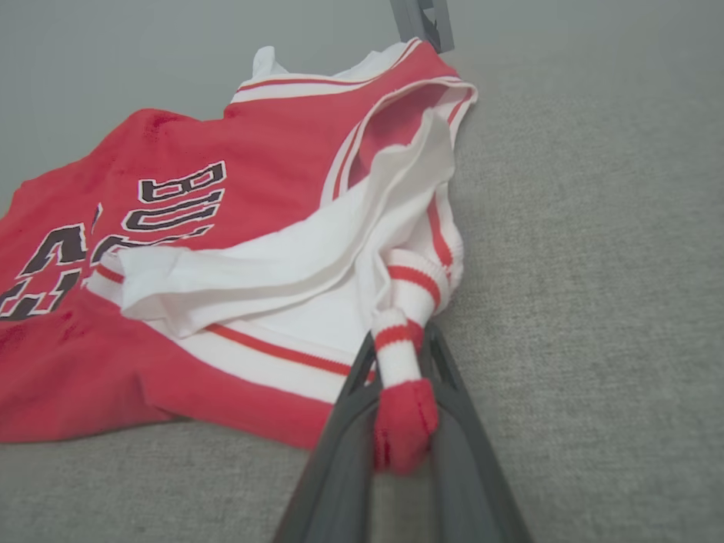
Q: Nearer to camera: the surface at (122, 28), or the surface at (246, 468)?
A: Measured from the camera, the closer of the surface at (122, 28) and the surface at (246, 468) is the surface at (246, 468).
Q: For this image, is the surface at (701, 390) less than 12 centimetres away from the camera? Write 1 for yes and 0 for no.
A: 1
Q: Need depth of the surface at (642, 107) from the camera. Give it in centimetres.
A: The camera is separated from the surface at (642, 107) by 15.0 centimetres.
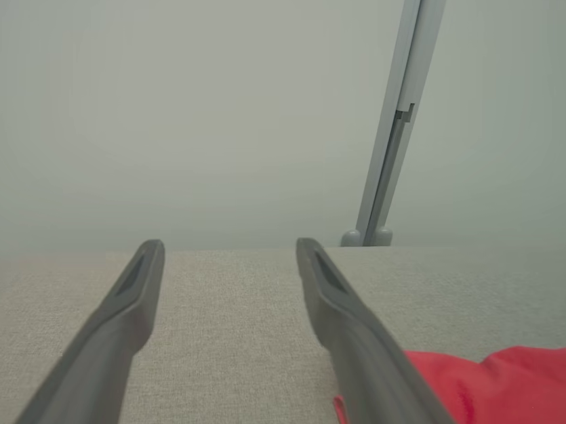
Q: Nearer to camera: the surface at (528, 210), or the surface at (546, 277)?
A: Measured from the camera, the closer of the surface at (528, 210) and the surface at (546, 277) is the surface at (546, 277).
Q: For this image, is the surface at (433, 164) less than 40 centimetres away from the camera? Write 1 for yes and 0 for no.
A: 0
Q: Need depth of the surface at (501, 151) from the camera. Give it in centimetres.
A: The camera is separated from the surface at (501, 151) by 74.3 centimetres.
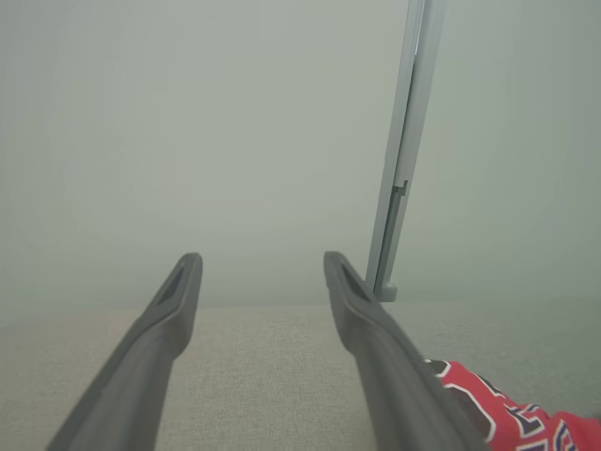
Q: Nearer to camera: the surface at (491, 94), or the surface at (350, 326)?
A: Measured from the camera, the closer of the surface at (491, 94) and the surface at (350, 326) is the surface at (350, 326).
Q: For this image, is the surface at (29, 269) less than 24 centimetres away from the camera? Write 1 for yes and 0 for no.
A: 0
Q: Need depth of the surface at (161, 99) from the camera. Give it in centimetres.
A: The camera is separated from the surface at (161, 99) by 55.6 centimetres.
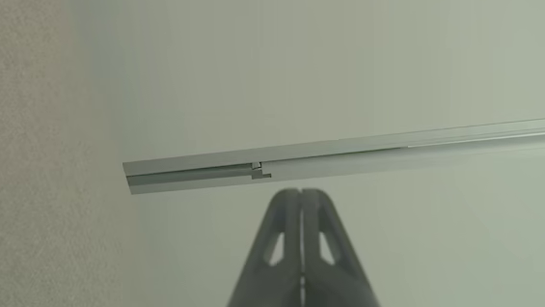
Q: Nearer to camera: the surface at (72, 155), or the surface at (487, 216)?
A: Measured from the camera, the closer of the surface at (72, 155) and the surface at (487, 216) is the surface at (72, 155).
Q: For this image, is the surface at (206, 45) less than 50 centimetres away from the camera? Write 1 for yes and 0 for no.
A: 0
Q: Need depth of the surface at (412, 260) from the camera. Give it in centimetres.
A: The camera is separated from the surface at (412, 260) by 93.0 centimetres.
